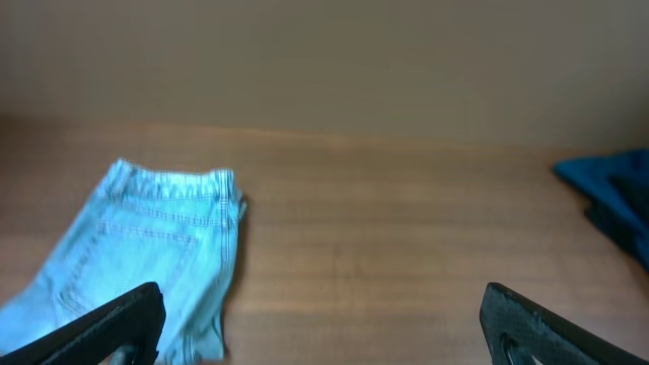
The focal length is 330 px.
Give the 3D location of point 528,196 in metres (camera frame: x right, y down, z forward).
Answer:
(0.395, 0.025, 0.636)

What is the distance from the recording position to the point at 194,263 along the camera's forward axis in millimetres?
421

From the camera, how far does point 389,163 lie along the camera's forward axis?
2.134 feet

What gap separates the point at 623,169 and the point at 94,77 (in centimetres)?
106.1

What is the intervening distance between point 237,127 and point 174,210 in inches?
9.98

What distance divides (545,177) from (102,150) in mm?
863

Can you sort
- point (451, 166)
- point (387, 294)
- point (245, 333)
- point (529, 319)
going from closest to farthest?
1. point (529, 319)
2. point (245, 333)
3. point (387, 294)
4. point (451, 166)

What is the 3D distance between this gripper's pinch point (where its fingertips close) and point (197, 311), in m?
0.333

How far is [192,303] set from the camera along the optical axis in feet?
1.194

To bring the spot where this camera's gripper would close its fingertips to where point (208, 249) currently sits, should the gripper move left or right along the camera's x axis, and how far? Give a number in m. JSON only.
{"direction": "left", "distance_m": 0.155}

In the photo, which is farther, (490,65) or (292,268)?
(490,65)

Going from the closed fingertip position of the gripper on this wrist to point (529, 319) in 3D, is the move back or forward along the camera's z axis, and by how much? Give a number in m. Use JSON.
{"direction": "back", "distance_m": 0.022}

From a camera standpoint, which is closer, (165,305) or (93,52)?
(165,305)

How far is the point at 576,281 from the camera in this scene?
51.4cm

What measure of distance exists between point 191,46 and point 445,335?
582 mm

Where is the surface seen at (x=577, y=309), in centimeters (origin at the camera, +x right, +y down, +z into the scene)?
(37.2, 18.7, 48.0)

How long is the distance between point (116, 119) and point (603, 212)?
942mm

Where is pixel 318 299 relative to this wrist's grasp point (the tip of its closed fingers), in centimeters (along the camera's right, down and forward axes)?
(-0.8, 12.3, 34.8)

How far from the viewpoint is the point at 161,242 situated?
0.433m

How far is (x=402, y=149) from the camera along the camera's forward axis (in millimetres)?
685

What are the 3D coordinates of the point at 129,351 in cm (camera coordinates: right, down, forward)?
(-5.0, 4.2, 8.2)

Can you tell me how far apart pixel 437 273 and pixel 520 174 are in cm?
33.7

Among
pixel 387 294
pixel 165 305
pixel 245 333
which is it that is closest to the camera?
pixel 165 305

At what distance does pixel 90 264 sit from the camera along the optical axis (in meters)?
0.399

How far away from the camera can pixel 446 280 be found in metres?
0.488

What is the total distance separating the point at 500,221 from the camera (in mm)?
582

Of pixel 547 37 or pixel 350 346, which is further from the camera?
pixel 547 37
